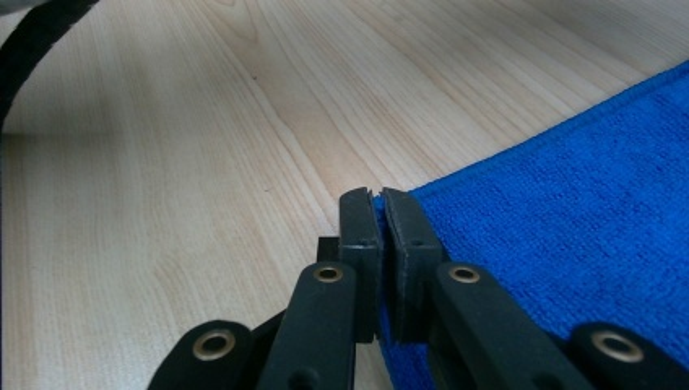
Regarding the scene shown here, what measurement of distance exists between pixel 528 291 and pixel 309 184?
82 mm

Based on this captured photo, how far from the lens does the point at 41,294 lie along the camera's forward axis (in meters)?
0.123

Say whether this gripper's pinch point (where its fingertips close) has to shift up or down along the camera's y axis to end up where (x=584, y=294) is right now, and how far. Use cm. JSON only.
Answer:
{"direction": "down", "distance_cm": 1.9}

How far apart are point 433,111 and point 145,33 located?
0.168 meters

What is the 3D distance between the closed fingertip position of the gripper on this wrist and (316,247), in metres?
0.024

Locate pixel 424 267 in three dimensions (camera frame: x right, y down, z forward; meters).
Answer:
(0.017, 0.016, 0.076)

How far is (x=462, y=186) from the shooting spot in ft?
0.371

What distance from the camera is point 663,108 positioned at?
0.125 m

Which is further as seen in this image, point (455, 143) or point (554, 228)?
point (455, 143)

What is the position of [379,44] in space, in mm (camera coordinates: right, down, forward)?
(18, -74, 175)

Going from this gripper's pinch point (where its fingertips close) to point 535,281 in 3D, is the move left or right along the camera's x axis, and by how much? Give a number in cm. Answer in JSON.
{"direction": "right", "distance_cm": 4.1}

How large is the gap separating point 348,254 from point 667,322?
0.079 meters

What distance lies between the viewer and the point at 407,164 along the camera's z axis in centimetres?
13.7

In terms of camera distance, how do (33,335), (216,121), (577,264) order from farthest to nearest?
(216,121)
(33,335)
(577,264)

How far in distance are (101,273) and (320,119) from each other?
0.333 feet

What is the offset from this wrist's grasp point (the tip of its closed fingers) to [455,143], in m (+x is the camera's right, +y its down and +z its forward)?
(0.036, -0.027, 0.028)

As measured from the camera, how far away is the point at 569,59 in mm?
158

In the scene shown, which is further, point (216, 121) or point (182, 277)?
point (216, 121)

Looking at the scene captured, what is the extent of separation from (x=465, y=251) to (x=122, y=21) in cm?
22.9

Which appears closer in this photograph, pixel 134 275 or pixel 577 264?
pixel 577 264

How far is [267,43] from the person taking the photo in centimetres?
18.4

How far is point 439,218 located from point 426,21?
0.122 m

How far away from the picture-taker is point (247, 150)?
0.148m

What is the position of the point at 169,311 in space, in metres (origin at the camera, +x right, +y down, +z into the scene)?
(-0.057, 0.038, 0.116)

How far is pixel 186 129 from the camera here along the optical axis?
158mm

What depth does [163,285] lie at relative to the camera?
121 mm

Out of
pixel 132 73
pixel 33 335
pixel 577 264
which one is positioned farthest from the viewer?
pixel 132 73
